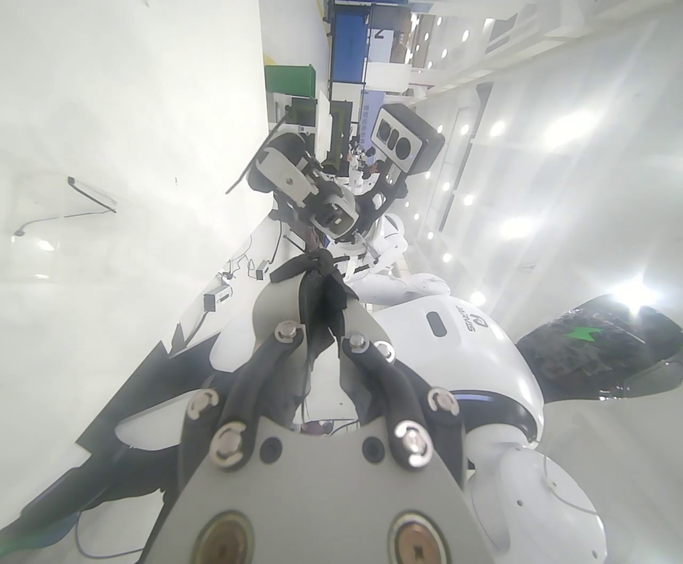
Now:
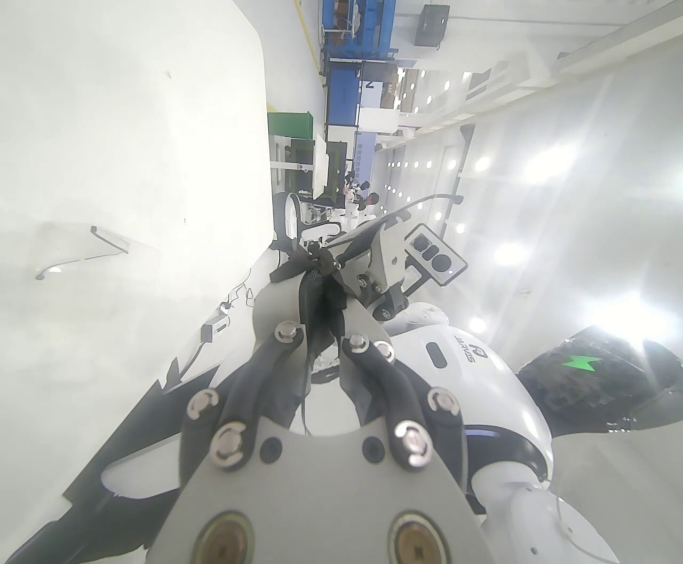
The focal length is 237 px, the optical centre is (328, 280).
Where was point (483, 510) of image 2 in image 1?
[472, 466]
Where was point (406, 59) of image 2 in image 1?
[422, 2]
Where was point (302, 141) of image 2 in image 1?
[304, 100]
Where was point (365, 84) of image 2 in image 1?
[374, 33]
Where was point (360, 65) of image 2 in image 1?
[369, 10]
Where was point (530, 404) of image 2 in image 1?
[526, 372]
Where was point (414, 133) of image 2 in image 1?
[426, 93]
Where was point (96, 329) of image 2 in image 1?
[89, 291]
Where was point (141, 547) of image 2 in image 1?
[158, 490]
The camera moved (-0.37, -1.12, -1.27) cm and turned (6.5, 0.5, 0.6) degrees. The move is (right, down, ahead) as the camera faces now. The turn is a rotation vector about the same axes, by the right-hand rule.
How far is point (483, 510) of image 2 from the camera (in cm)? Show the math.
In image 1: (472, 466)
Lens distortion: small
Corrected for the turn = (472, 466) rotated by (-6.5, -0.5, -0.6) degrees = (486, 511)
Parallax in x = 486 - 483 = 3 px, too small to triangulate
Estimated depth ≈ 35.3 cm
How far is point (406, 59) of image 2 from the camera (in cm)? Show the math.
In image 1: (422, 2)
Lens distortion: small
Corrected for the turn = (422, 2) rotated by (-6.5, -0.5, -0.6) degrees = (407, 58)
Parallax in x = 407 - 406 = 1 px, too small to triangulate
Estimated depth ≈ 452.3 cm
